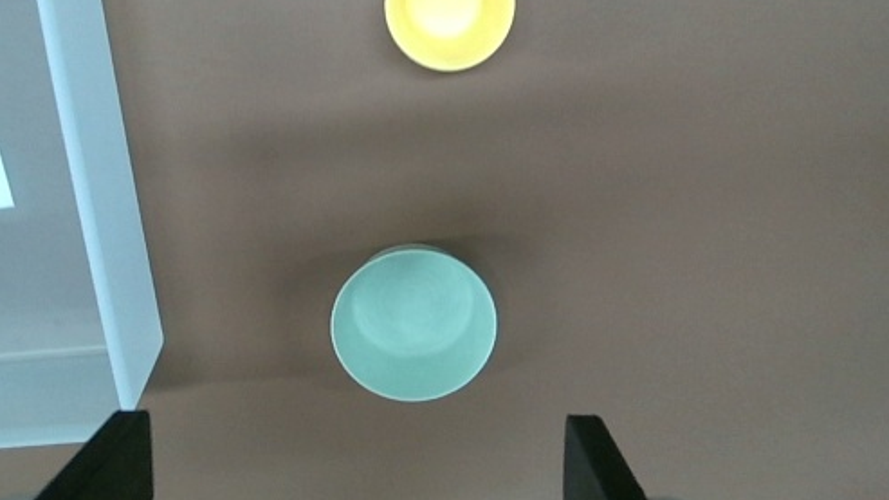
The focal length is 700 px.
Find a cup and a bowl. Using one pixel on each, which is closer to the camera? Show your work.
Cup: pixel (449, 4), depth ≈ 47.6 cm
Bowl: pixel (413, 324), depth ≈ 55.4 cm
Compare the depths: 47.6 < 55.4
Answer: cup
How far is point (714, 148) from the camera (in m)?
0.521
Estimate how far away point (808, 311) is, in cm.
55.9
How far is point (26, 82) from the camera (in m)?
0.495
